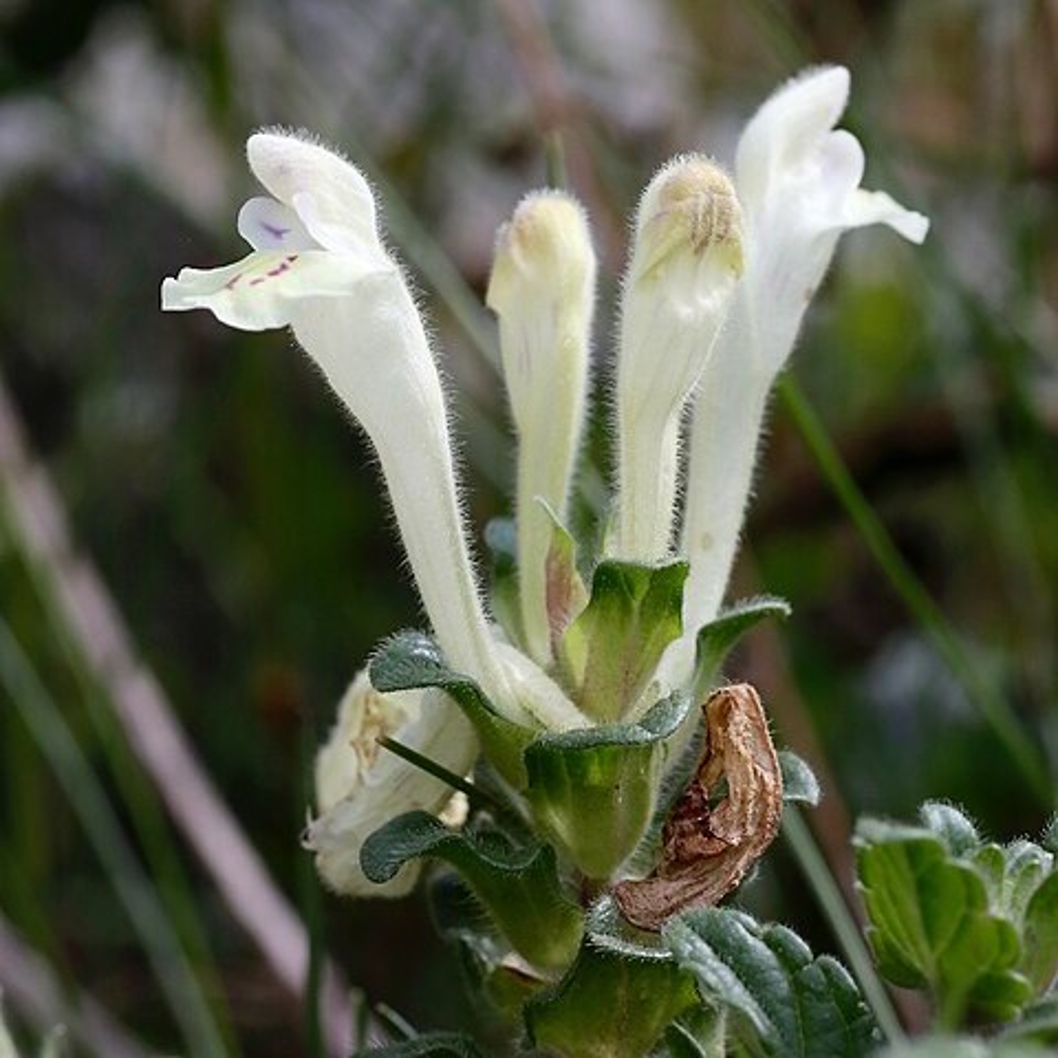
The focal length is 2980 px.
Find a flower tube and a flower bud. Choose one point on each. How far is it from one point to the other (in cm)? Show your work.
Flower tube: pixel (772, 305), depth: about 12.8 cm
Flower bud: pixel (545, 373), depth: about 12.8 cm
Difference across the image: about 1.0 cm
Depth difference = 12.8 - 12.8 = 0.0 cm
Distance = sqrt(difference across the image^2 + depth difference^2) = sqrt(1.0^2 + 0.0^2) = 1.0 cm
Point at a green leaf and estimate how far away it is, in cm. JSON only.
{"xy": [490, 880], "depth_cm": 11.8}
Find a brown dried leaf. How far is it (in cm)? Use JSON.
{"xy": [715, 827], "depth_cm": 11.6}
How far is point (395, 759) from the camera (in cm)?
12.3
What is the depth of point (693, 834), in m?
0.117
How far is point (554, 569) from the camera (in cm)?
12.3
